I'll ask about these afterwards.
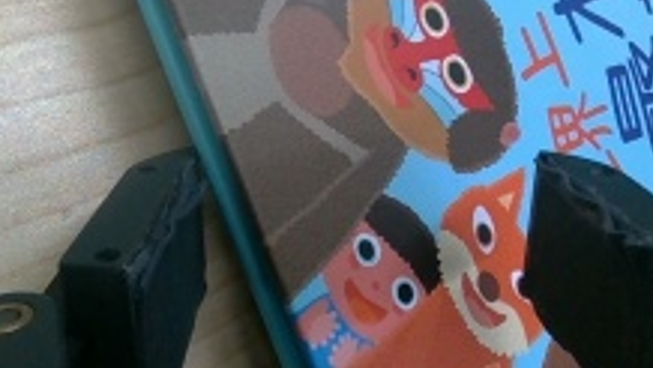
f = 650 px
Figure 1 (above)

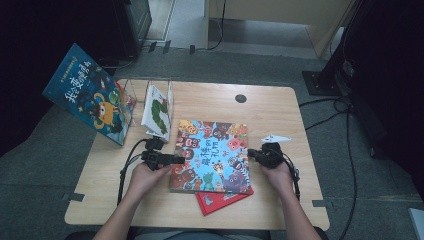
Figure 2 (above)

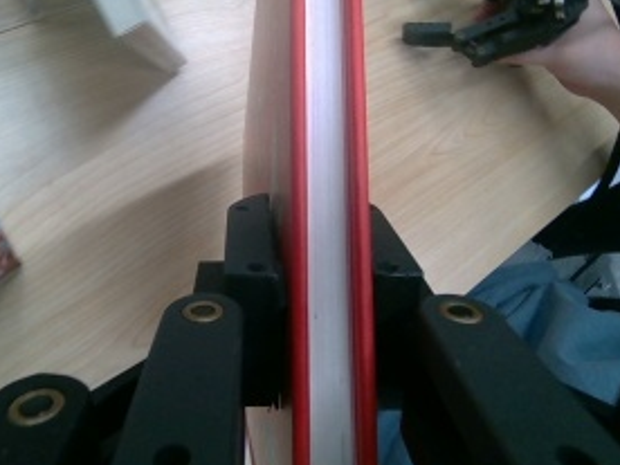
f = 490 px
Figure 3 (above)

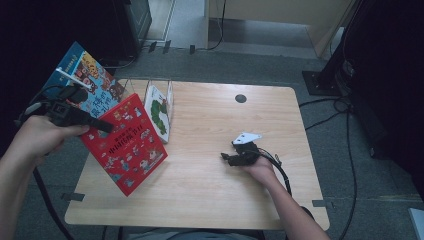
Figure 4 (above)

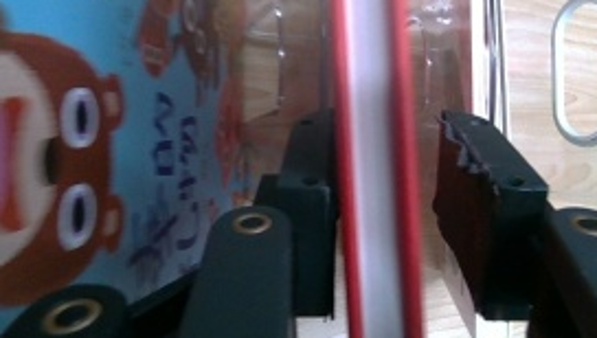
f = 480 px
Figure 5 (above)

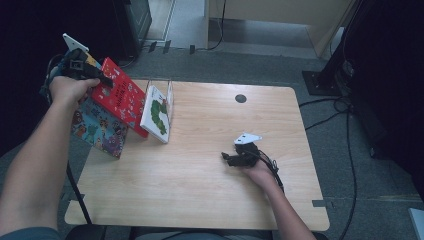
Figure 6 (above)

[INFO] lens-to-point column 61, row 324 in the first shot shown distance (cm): 6.3
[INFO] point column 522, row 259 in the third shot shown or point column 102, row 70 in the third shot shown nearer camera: point column 102, row 70 in the third shot shown
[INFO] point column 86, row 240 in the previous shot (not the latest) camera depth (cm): 9.7
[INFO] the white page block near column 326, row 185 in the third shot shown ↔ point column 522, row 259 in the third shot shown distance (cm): 51.4
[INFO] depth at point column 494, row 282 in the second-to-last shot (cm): 7.9
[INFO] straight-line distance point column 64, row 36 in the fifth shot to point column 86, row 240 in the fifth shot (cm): 3.9
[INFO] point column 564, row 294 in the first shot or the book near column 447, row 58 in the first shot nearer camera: point column 564, row 294 in the first shot
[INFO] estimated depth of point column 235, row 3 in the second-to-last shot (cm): 25.3
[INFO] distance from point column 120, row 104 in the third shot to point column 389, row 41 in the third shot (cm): 24.7
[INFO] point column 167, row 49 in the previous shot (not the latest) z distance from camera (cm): 14.3
